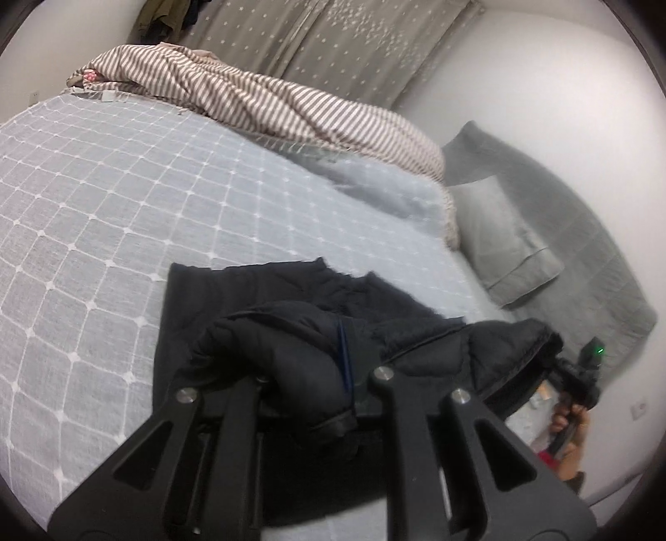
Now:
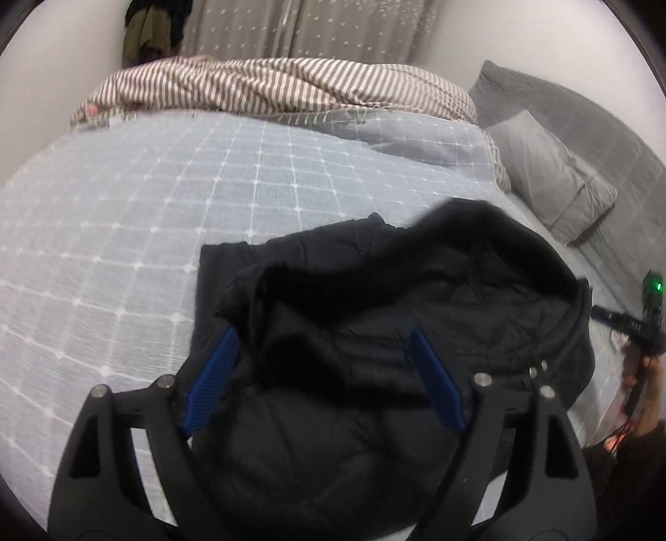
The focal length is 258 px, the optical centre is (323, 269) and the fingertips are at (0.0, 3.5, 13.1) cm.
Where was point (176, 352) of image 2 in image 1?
[138, 351]
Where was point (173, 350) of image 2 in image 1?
[136, 349]
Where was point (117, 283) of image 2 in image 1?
[88, 275]
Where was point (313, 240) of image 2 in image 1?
[263, 275]
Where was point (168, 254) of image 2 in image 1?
[138, 259]
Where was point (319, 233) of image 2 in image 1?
[269, 269]
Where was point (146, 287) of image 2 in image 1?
[115, 286]
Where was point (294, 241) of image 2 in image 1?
[248, 273]
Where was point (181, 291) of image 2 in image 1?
[146, 297]
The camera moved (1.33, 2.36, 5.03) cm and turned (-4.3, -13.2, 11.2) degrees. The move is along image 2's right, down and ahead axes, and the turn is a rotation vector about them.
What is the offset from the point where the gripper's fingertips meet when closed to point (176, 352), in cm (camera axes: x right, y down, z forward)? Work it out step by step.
Same point in image 1: (138, 351)
Lens distortion: too large to triangulate
Depth by eye ≈ 19.9 cm
Right of the camera ≈ -13.5 cm
Down from the camera ≈ 7.6 cm
Offset = (right, down, depth) - fingertips = (-13.5, 7.6, 19.9) - (0.0, 3.5, 13.1) = (-13.5, 4.1, 6.8) cm
Is that point where the fingertips would close? no
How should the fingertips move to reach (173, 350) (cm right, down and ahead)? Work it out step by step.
Same point in image 1: (136, 349)
Lens distortion: too large to triangulate
Depth by eye ≈ 19.9 cm
Right of the camera ≈ -13.8 cm
Down from the camera ≈ 7.5 cm
Offset = (right, down, depth) - fingertips = (-13.8, 7.5, 19.9) - (0.0, 3.5, 13.1) = (-13.8, 4.0, 6.8) cm
Is that point where the fingertips would close? no
